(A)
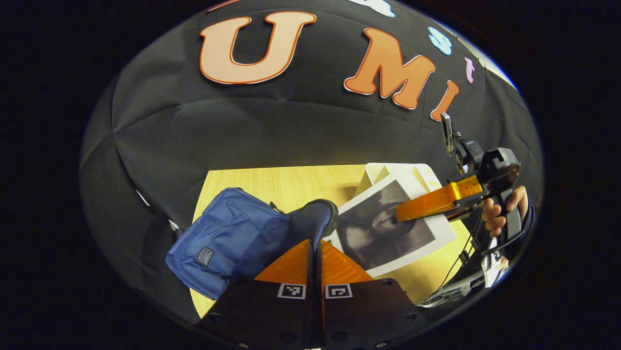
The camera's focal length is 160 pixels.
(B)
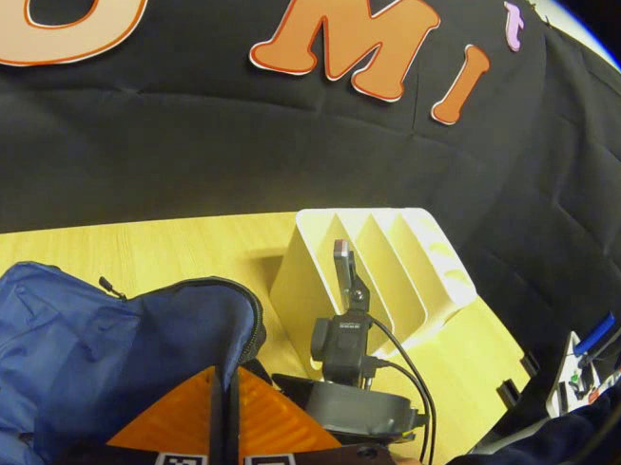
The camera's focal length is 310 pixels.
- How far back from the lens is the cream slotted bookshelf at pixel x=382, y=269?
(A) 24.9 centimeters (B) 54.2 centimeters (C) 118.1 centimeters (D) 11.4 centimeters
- B
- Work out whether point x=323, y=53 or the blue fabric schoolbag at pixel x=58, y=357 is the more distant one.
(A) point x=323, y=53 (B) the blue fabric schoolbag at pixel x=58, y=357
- A
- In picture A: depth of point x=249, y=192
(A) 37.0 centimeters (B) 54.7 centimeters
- B
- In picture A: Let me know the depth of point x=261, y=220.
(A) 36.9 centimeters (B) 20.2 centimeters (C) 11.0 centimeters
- A
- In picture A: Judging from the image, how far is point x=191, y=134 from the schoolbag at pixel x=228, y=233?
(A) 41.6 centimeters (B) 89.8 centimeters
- A
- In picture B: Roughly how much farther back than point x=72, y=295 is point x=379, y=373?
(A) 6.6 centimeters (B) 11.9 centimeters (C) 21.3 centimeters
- C
